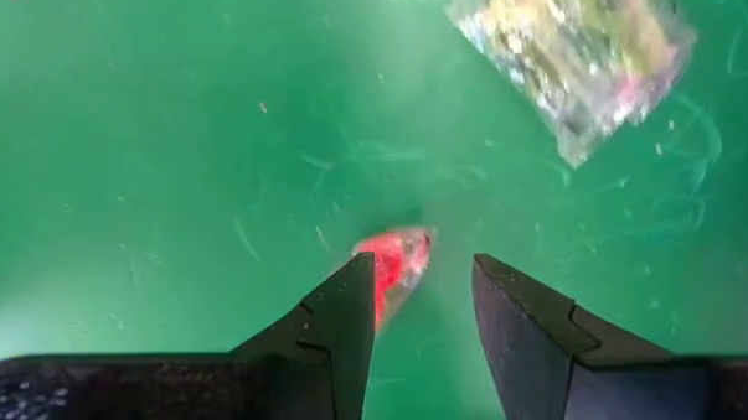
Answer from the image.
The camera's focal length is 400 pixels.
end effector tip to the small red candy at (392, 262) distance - 42 mm
